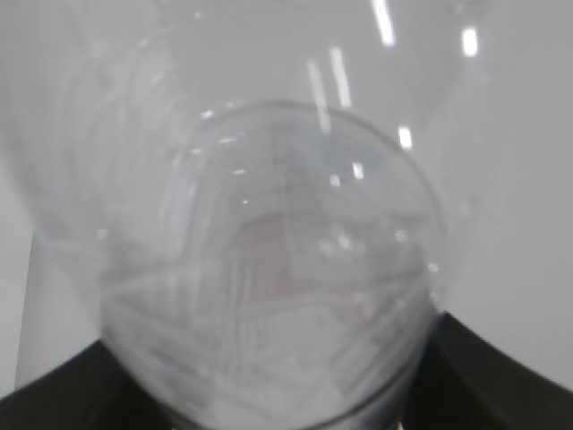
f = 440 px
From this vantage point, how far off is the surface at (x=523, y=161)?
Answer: around 31.2 centimeters
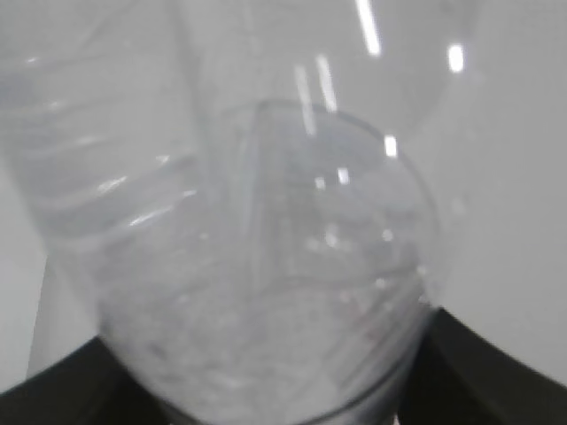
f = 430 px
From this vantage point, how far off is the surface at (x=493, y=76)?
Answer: around 32.6 centimeters
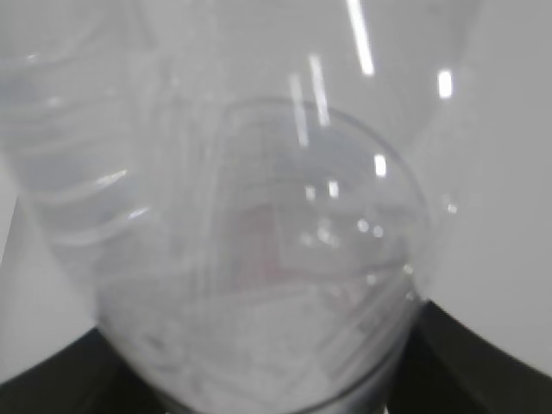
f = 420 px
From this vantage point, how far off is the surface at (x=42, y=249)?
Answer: around 43.2 centimeters
